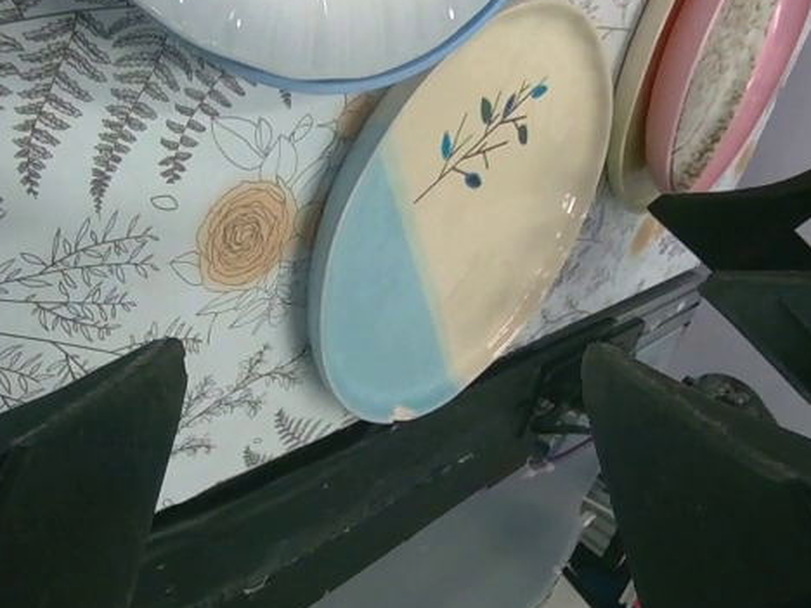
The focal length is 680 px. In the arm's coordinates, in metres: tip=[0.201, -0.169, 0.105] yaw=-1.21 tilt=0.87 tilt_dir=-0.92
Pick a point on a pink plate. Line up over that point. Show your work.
Pink plate: at (739, 26)
Going straight down, the gripper lands at: (153, 212)
Gap right in the image ≈ 0.397 m
Gap up in the image ≈ -0.033 m (as if seen from straight overhead; perspective puts the point's pixel above the landing spot)
Image right, in the arm's axes = (cos(yaw), sin(yaw)) = (cos(-1.21), sin(-1.21)) = (0.353, -0.936)
Image up, in the arm's axes = (-sin(yaw), cos(yaw)) = (0.936, 0.353)
Move = gap right * image right + gap up * image up = 0.397 * (0.353, -0.936) + (-0.033) * (0.936, 0.353) = (0.109, -0.383) m
Goal = tip + move = (0.201, -0.169) + (0.109, -0.383) = (0.310, -0.552) m
Distance to move = sqrt(0.109^2 + (-0.383)^2) = 0.398 m
Lined up to begin with (within 0.02 m)? 0.398 >= 0.02, so no
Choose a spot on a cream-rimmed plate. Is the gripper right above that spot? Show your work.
Cream-rimmed plate: at (465, 186)
Going straight down, the gripper lands at: (153, 212)
Gap right in the image ≈ 0.136 m
Gap up in the image ≈ -0.046 m (as if seen from straight overhead; perspective puts the point's pixel above the landing spot)
Image right, in the arm's axes = (cos(yaw), sin(yaw)) = (cos(-1.21), sin(-1.21)) = (0.353, -0.936)
Image up, in the arm's axes = (-sin(yaw), cos(yaw)) = (0.936, 0.353)
Move = gap right * image right + gap up * image up = 0.136 * (0.353, -0.936) + (-0.046) * (0.936, 0.353) = (0.005, -0.144) m
Goal = tip + move = (0.201, -0.169) + (0.005, -0.144) = (0.206, -0.313) m
Distance to move = sqrt(0.005^2 + (-0.144)^2) = 0.144 m
Lined up (within 0.02 m)? 0.144 >= 0.02, so no
